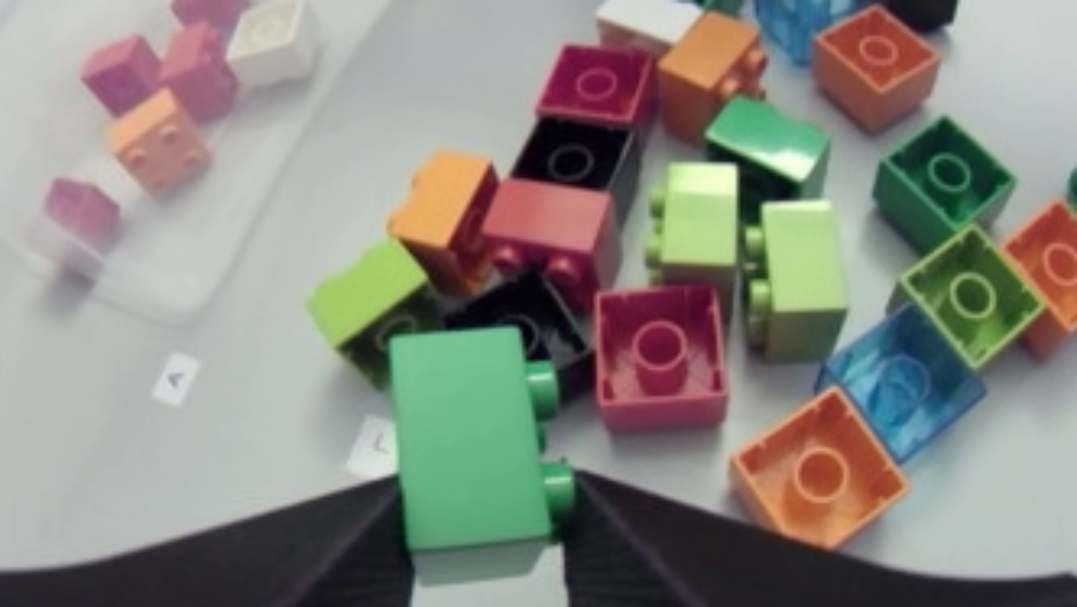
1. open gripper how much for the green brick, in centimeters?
2.0
